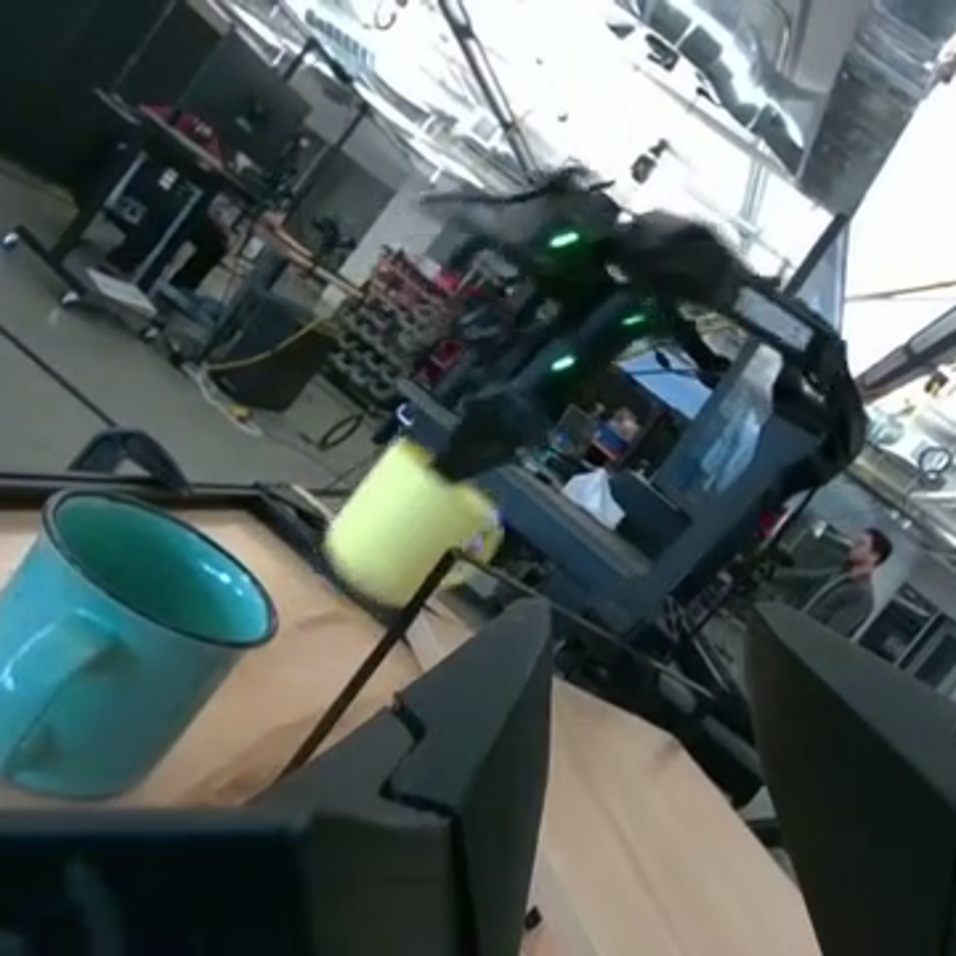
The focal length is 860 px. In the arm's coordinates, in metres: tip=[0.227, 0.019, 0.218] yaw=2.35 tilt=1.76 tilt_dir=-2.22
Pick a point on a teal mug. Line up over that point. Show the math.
Teal mug: pixel (123, 622)
Spot straight below the gripper: below the picture
Error right in the picture ≈ -0.113 m
Error up in the picture ≈ 0.214 m
Picture right, in the arm's axes = (cos(yaw), sin(yaw)) = (cos(2.35), sin(2.35)) = (-0.703, 0.711)
Picture up, in the arm's axes = (-sin(yaw), cos(yaw)) = (-0.711, -0.703)
Move = error right × picture right + error up × picture up = -0.113 × (-0.703, 0.711) + 0.214 × (-0.711, -0.703) = (-0.073, -0.231) m
Goal = tip + move = (0.227, 0.019) + (-0.073, -0.231) = (0.154, -0.212) m
Distance to move = √((-0.073)² + (-0.231)²) = 0.242 m
Lined up already (within 0.02 m)? 0.242 ≥ 0.02, so no
